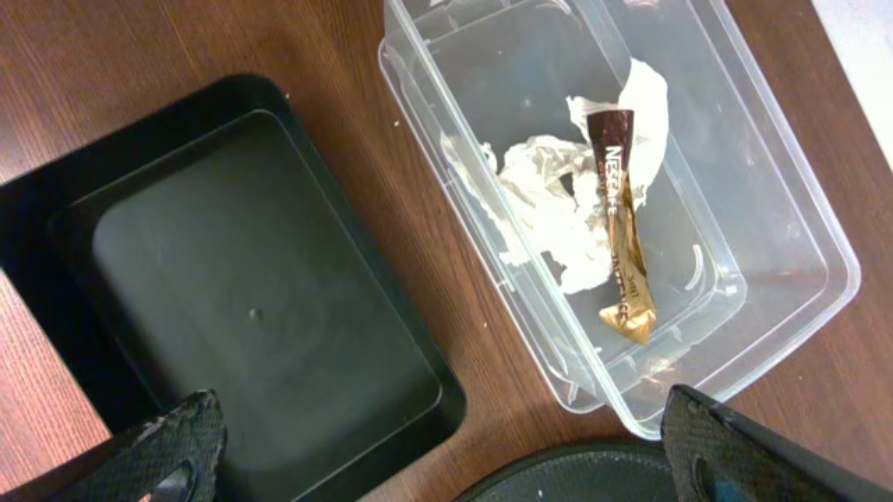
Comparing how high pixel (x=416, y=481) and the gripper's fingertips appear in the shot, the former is lower.
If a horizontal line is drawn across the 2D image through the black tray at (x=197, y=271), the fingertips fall below it.
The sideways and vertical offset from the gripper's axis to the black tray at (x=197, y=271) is 0.171 m to the left and 0.075 m down.
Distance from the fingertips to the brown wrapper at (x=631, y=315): 0.279 m.
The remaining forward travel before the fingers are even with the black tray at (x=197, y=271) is 0.201 m.
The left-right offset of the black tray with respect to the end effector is 0.171 m to the left.
